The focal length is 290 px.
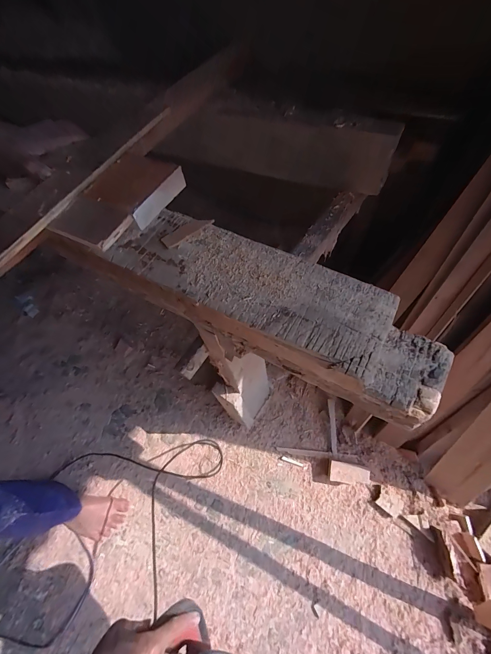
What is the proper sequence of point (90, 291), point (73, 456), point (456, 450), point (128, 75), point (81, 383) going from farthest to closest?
point (90, 291) > point (81, 383) > point (73, 456) > point (128, 75) > point (456, 450)

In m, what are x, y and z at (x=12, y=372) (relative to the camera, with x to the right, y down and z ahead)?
(-0.880, 0.173, 1.092)

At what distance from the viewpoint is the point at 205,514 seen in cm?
85.3

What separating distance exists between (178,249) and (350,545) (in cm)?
89.0

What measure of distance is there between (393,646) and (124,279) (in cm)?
102.6

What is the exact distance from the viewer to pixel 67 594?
30.50 inches

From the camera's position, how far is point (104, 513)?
2.742 feet

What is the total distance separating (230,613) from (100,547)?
0.399 m

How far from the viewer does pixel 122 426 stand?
1.005 m

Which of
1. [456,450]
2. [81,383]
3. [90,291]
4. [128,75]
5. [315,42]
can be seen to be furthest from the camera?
[90,291]

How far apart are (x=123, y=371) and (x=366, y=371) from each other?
0.993 m

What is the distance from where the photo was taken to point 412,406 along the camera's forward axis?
0.345 metres

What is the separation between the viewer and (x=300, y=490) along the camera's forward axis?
866 mm

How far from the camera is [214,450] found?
939 millimetres

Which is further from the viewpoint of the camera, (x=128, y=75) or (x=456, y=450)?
(x=128, y=75)

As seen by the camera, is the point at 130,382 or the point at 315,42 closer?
the point at 315,42

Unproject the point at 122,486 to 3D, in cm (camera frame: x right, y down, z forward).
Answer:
(-38.5, 50.0, 90.3)

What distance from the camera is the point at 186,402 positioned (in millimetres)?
1011

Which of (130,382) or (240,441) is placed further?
(130,382)

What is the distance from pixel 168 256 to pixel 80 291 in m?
0.981

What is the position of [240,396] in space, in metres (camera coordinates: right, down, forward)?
(-0.014, 0.176, 0.730)

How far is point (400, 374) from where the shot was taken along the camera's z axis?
361 mm

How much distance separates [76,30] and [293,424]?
1.419 m
